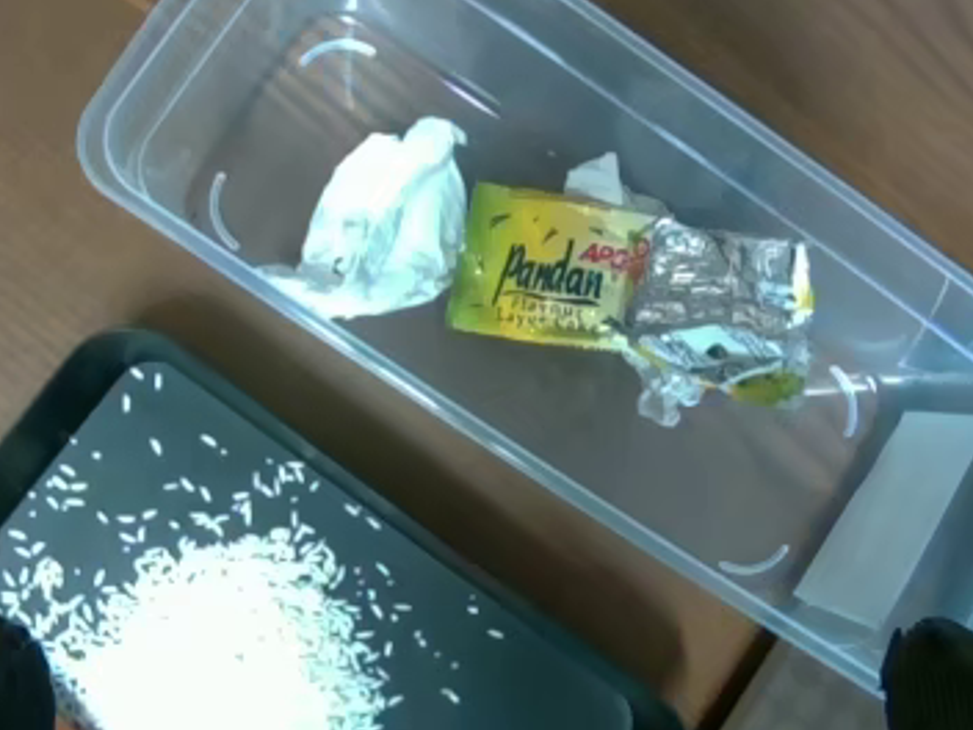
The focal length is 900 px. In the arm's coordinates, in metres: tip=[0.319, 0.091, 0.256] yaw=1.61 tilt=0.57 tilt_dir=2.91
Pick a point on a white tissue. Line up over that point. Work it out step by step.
White tissue: pixel (385, 225)
Spot straight below the gripper: (346, 496)
Offset right in the picture ≈ 0.010 m
Offset up in the picture ≈ 0.100 m
Picture right, in the arm's axes = (cos(yaw), sin(yaw)) = (cos(1.61), sin(1.61)) = (-0.039, 0.999)
Picture up, in the arm's axes = (-sin(yaw), cos(yaw)) = (-0.999, -0.039)
Move = offset right × picture right + offset up × picture up = 0.010 × (-0.039, 0.999) + 0.100 × (-0.999, -0.039) = (-0.100, 0.006) m
New position = tip + move = (0.319, 0.091) + (-0.100, 0.006) = (0.219, 0.097) m
Length of the move = √((-0.100)² + 0.006²) = 0.100 m
Lined up before moving (within 0.02 m)? 0.100 ≥ 0.02, so no
